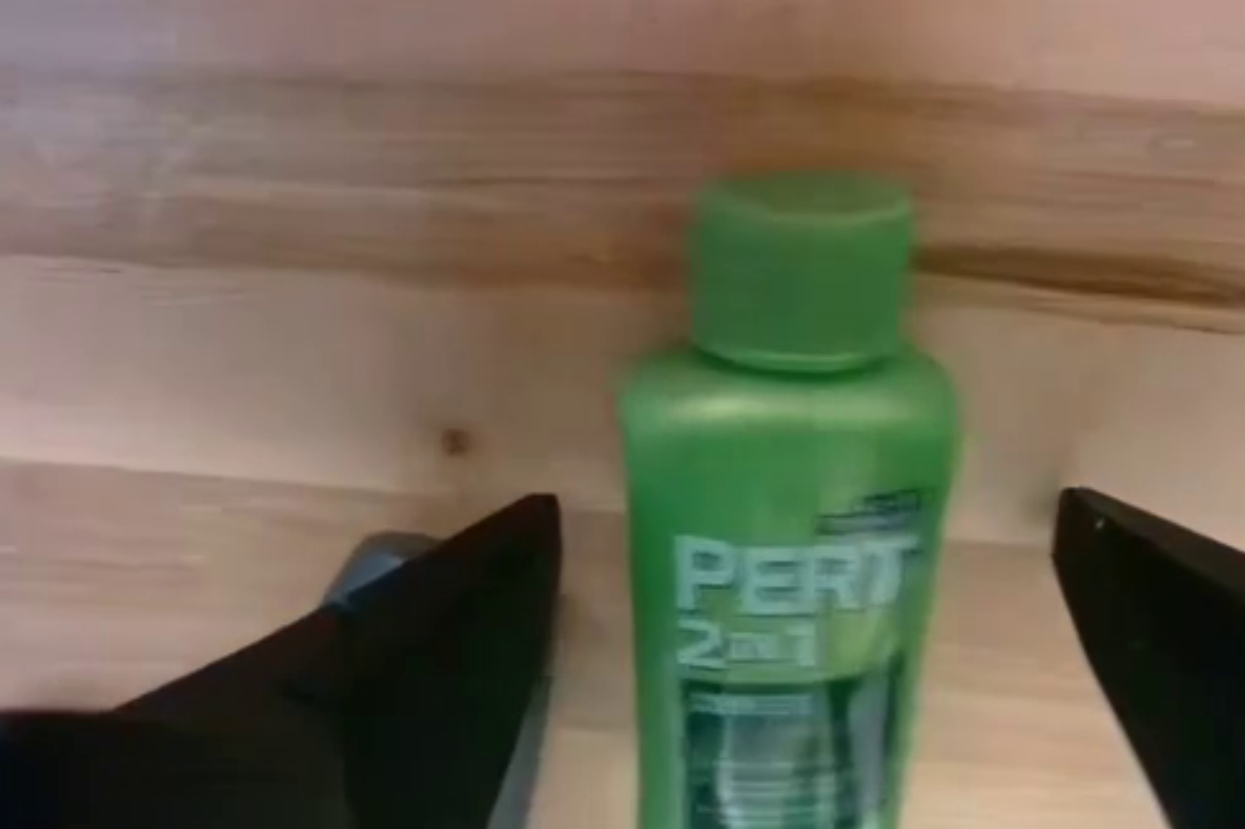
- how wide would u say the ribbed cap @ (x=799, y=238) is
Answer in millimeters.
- 22 mm.
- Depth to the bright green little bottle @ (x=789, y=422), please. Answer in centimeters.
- 8.1 cm.
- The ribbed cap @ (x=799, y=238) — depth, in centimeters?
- 8.1 cm.
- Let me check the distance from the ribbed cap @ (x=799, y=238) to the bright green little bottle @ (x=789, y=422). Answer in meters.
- 0.018 m.
